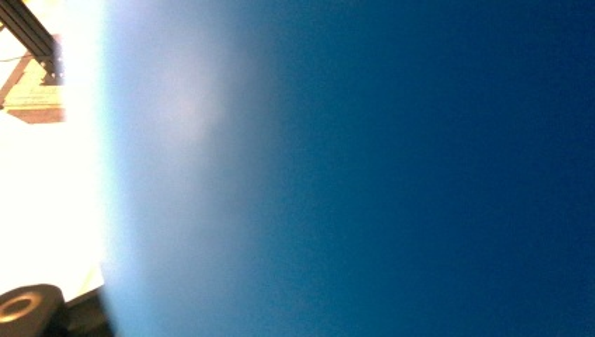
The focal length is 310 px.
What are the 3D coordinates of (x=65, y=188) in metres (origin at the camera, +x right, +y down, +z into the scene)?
(-0.256, 0.023, 0.334)

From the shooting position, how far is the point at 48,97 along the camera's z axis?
4.339ft

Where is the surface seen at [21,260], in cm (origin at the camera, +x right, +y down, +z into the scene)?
(-25.7, 8.6, 28.3)

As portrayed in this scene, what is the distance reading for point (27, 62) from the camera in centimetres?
143.2

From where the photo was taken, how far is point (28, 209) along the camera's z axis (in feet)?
1.007

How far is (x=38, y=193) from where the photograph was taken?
31.9 centimetres

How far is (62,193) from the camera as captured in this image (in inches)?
13.02

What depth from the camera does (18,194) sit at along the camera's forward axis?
0.310 meters

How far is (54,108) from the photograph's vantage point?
4.233 ft

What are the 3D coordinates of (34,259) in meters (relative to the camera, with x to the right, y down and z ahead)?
(-0.251, 0.087, 0.289)

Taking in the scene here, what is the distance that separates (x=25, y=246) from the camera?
0.290 meters

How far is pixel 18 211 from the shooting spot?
303mm
